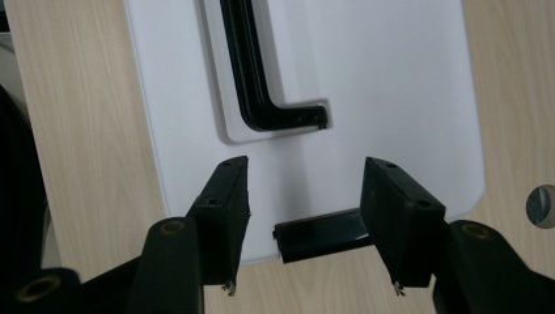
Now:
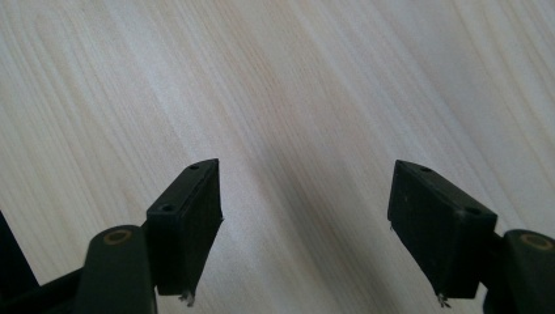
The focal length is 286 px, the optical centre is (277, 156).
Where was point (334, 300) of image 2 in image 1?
out of view
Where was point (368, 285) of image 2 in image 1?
out of view
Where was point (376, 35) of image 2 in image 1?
[287, 300]
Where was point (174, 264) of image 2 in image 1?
on the gripper
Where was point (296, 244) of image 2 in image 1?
out of view
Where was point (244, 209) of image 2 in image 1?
out of view
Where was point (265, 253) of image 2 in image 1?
out of view
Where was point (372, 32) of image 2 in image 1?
[286, 297]
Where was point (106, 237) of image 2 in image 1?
on the gripper
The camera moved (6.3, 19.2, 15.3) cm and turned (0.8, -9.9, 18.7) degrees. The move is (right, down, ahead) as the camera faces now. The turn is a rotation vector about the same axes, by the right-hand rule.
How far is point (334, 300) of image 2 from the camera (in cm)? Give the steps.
Match in image 1: out of view, so can't triangulate
Estimated depth: about 13.6 cm
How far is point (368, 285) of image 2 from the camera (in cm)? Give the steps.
Match in image 1: out of view, so can't triangulate
Estimated depth: about 13.5 cm
